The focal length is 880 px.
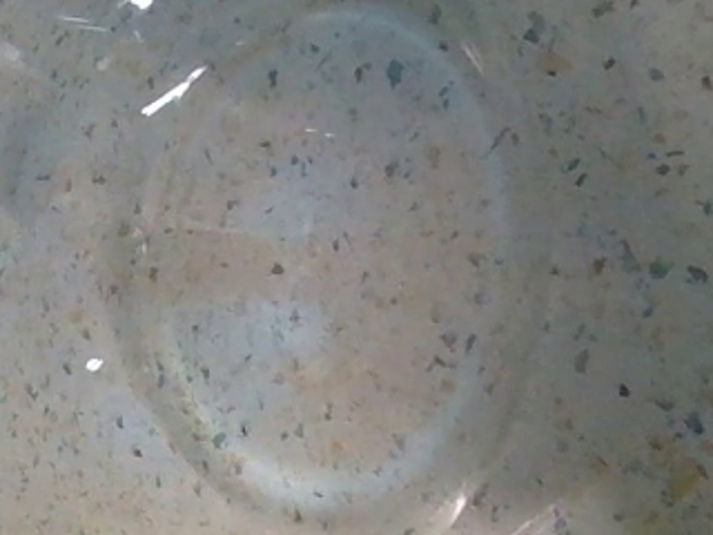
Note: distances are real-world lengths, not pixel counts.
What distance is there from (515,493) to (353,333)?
0.038 meters

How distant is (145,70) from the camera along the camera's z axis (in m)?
0.191

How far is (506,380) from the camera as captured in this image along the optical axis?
127 millimetres

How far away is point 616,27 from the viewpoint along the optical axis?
0.120m

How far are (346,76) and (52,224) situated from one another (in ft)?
0.306

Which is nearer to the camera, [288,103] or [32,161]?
[288,103]

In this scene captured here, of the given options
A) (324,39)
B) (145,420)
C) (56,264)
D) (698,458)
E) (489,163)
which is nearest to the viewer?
(698,458)

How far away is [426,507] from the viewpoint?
13.5cm

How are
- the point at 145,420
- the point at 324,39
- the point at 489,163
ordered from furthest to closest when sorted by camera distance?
1. the point at 145,420
2. the point at 324,39
3. the point at 489,163

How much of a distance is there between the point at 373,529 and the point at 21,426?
0.360 feet

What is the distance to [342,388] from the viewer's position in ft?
0.483

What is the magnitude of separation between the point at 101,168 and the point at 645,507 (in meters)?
0.138

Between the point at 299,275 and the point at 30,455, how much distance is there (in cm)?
9.7

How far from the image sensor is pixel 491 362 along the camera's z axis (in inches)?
5.09

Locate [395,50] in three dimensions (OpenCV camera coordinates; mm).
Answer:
(7, -36, 145)

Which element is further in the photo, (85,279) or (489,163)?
(85,279)

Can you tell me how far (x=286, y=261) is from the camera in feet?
0.516

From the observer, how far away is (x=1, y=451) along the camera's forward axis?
21.5 centimetres

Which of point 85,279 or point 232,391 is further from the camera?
point 85,279

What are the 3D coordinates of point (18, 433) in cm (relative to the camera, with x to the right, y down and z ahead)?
(-8.2, 4.0, 21.2)

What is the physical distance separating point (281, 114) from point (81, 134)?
66 mm

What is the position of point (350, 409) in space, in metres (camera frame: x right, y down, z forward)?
(-0.001, 0.024, 0.146)

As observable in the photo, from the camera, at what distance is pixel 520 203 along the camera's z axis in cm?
12.8
